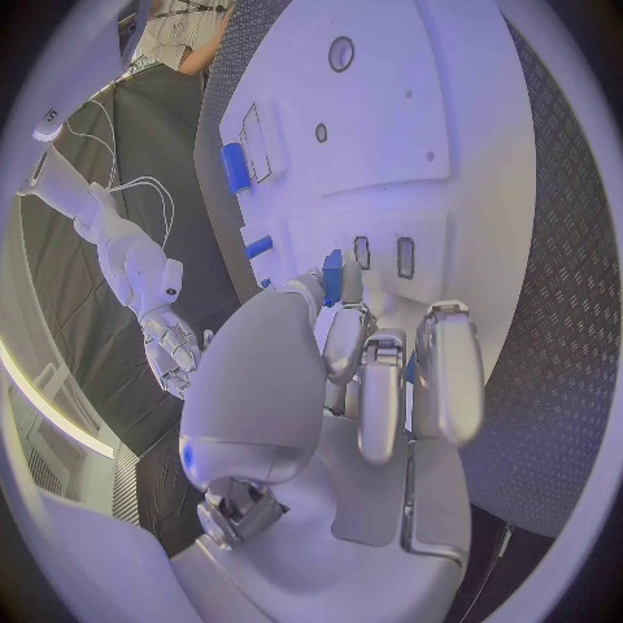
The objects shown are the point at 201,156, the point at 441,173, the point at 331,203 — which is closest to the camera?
the point at 441,173

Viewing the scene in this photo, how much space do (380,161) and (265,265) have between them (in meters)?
0.225

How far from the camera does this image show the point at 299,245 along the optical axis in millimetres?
203

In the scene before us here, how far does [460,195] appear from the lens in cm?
6.7

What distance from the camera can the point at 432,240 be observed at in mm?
86

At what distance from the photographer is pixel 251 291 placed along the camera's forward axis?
1.558 feet

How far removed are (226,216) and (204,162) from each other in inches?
6.35

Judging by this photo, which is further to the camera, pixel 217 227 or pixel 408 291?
pixel 217 227

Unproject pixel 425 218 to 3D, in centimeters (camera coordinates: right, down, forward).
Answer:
(6.4, -4.5, 8.4)

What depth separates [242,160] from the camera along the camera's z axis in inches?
7.78

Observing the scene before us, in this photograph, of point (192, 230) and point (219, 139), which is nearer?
point (219, 139)

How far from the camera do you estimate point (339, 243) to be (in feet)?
0.485

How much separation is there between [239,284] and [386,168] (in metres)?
0.556

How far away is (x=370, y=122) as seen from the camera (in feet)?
0.258

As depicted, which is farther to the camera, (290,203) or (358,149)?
(290,203)

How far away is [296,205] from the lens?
0.175 metres

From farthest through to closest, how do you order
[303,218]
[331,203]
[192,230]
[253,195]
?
[192,230] → [253,195] → [303,218] → [331,203]

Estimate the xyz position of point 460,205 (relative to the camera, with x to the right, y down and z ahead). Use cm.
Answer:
(8.0, -4.8, 6.9)

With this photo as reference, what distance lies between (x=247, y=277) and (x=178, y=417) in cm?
111.4

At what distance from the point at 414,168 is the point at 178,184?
1099mm

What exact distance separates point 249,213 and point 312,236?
156mm

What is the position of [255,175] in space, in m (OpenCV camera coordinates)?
(-0.069, -0.130, 0.175)

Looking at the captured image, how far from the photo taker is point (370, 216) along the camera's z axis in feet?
0.368
